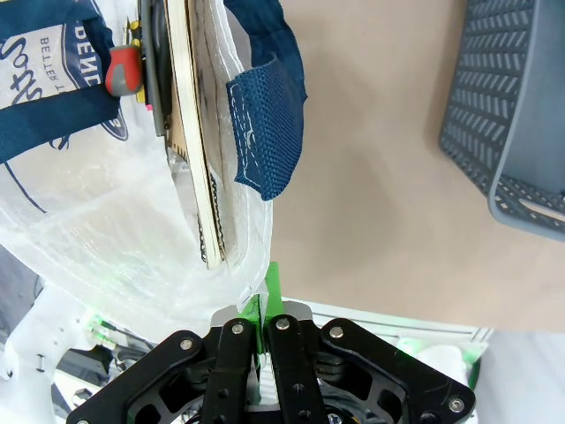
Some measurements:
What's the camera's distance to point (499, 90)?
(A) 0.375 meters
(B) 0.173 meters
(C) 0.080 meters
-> B
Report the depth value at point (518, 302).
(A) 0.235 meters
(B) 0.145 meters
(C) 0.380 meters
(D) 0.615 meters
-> C
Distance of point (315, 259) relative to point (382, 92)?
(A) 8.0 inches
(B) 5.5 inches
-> A
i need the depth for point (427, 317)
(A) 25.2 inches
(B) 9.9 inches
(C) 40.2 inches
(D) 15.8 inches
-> D
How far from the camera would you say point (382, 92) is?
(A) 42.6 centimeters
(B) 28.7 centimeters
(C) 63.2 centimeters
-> B
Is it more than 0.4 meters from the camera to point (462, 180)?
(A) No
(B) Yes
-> A
